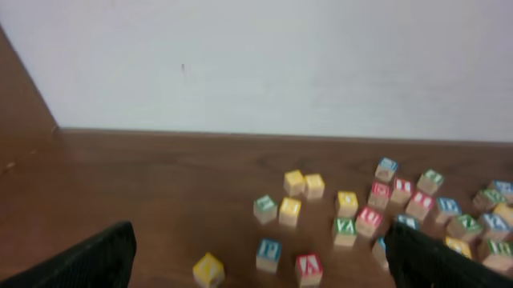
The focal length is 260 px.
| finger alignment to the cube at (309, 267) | right 6.8 centimetres, then down 23.0 centimetres |
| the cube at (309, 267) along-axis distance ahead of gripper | 16.9 centimetres |
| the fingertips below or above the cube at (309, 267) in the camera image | above |
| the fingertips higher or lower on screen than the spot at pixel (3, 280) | higher |
